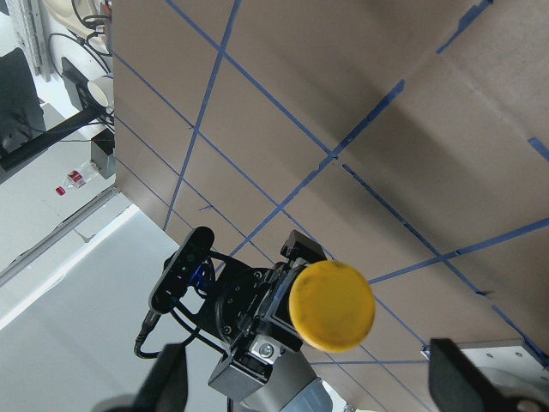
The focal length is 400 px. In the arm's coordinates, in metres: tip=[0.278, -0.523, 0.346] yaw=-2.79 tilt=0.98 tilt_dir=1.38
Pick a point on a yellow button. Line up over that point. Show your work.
Yellow button: at (332, 302)
Going straight down, the gripper lands at: (544, 2)
Gap right in the image ≈ -0.003 m
Gap up in the image ≈ -0.006 m
Image right, in the arm's axes = (cos(yaw), sin(yaw)) = (cos(-2.79), sin(-2.79)) = (-0.939, -0.344)
Image up, in the arm's axes = (-sin(yaw), cos(yaw)) = (0.344, -0.939)
Move = gap right * image right + gap up * image up = -0.003 * (-0.939, -0.344) + (-0.006) * (0.344, -0.939) = (0.001, 0.007) m
Goal = tip + move = (0.278, -0.523) + (0.001, 0.007) = (0.279, -0.516) m
Length of the move = sqrt(0.001^2 + 0.007^2) = 0.007 m
Lined up before moving (within 0.02 m)? 0.007 < 0.02, so yes
